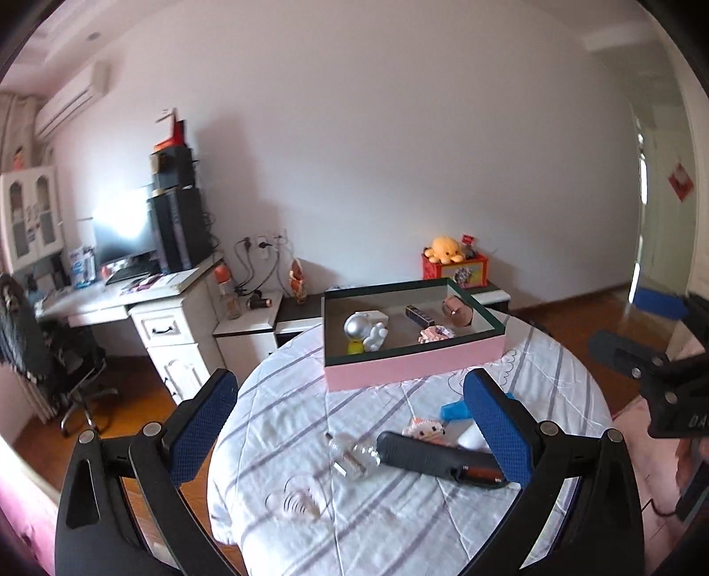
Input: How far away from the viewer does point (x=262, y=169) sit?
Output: 126.7 centimeters.
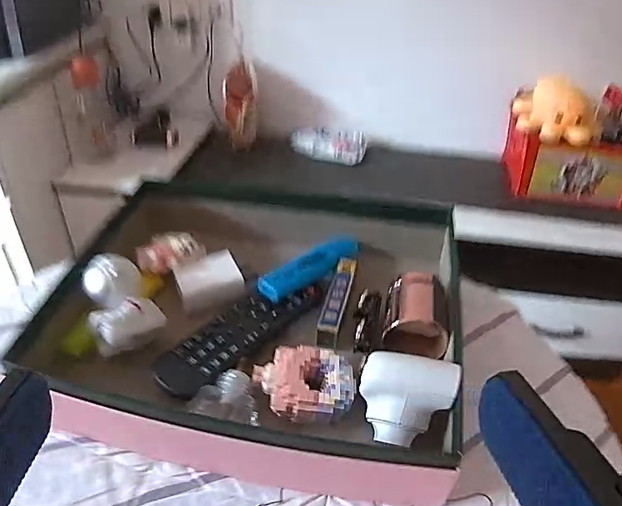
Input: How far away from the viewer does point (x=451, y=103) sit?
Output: 125.8 centimeters.
